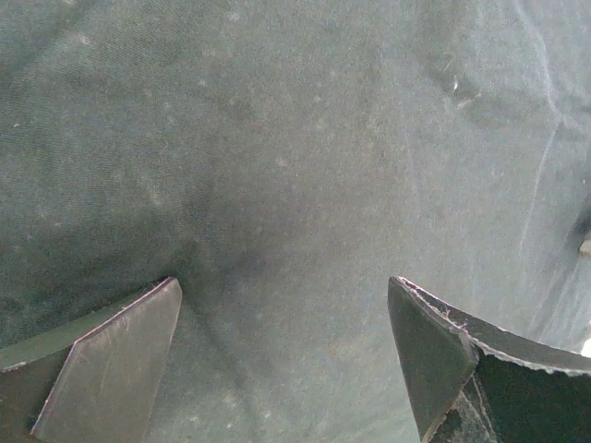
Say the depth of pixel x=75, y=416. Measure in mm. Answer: It's roughly 79 millimeters from the lens.
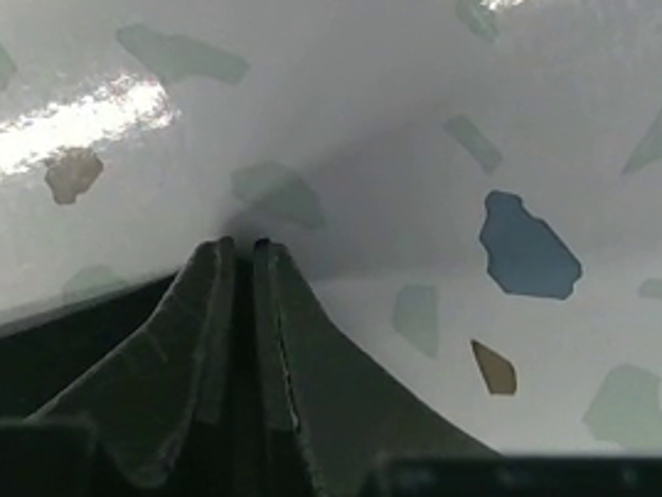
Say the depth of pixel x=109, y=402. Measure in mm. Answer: It's roughly 87 millimeters from the lens.
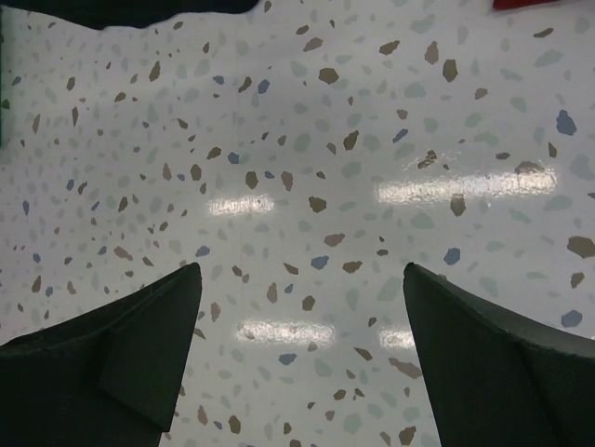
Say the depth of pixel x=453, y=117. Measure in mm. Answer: It's roughly 321 millimeters from the lens.
